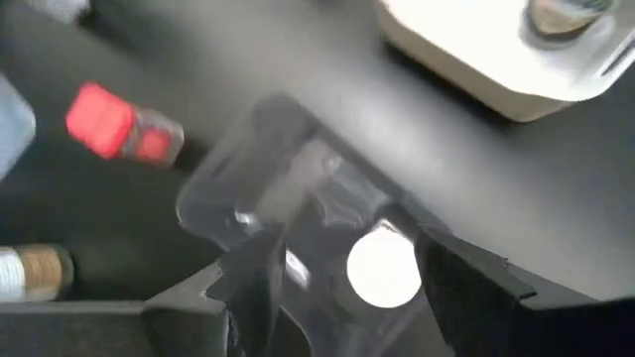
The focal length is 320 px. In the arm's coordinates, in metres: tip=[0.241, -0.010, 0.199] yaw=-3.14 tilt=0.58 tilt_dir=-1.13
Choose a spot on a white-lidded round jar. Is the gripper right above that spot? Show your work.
White-lidded round jar: at (383, 268)
Where the gripper would land: (377, 232)
Gap right in the picture ≈ 0.003 m
Gap up in the picture ≈ -0.021 m
Picture right, in the arm's axes = (cos(yaw), sin(yaw)) = (cos(-3.14), sin(-3.14)) = (-1.000, -0.002)
Picture up, in the arm's axes = (-sin(yaw), cos(yaw)) = (0.002, -1.000)
Move = gap right × picture right + gap up × picture up = 0.003 × (-1.000, -0.002) + (-0.021) × (0.002, -1.000) = (-0.003, 0.021) m
New position = tip + move = (0.241, -0.010) + (-0.003, 0.021) = (0.238, 0.011) m
Distance to move = √((-0.003)² + 0.021²) = 0.021 m
Lined up (within 0.02 m)? 0.021 ≥ 0.02, so no
